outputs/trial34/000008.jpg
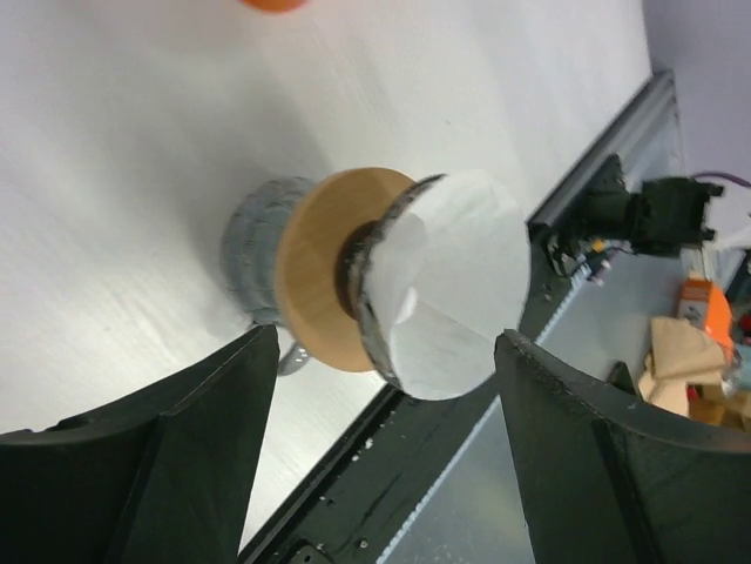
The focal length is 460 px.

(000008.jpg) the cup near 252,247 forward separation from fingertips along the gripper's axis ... 11.7 centimetres
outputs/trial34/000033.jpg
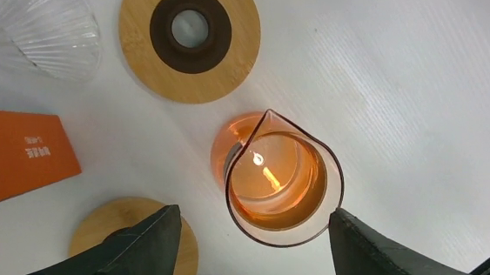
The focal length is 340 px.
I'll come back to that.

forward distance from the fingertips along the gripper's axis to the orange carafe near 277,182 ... 12.4 centimetres
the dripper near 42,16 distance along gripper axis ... 20.0 centimetres
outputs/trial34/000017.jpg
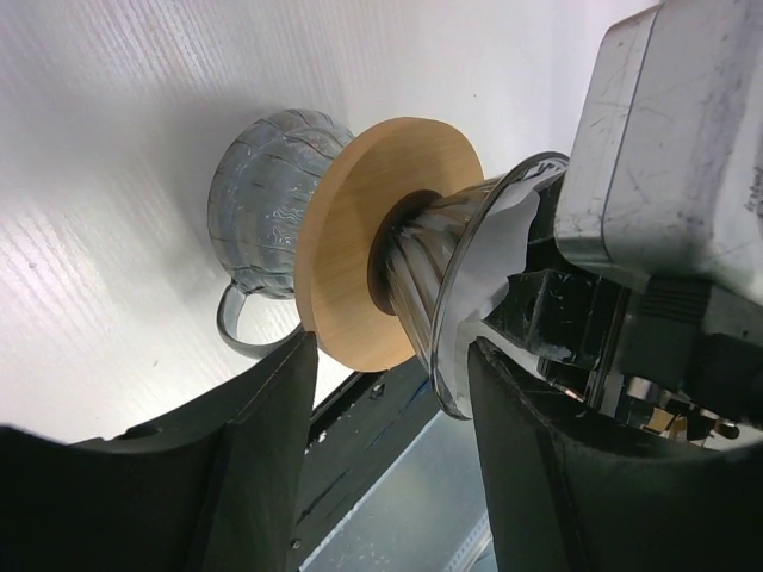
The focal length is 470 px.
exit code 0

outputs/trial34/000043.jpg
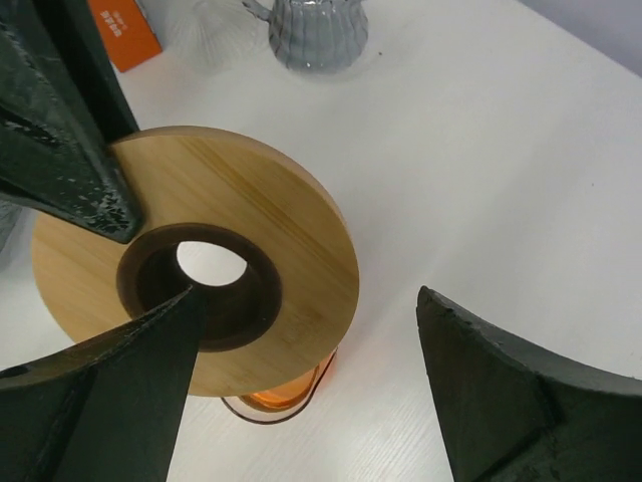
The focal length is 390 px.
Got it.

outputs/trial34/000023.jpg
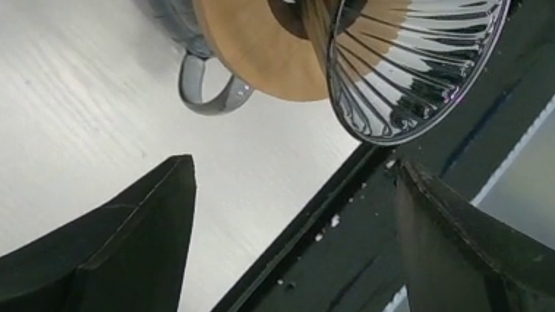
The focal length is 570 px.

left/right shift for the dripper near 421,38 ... 5.9 centimetres right
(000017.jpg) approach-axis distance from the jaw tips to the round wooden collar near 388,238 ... 6.2 centimetres
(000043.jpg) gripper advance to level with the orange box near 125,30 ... 34.8 centimetres
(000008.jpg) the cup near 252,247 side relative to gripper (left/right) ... Left
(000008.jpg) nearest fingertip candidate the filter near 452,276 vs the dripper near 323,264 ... The filter
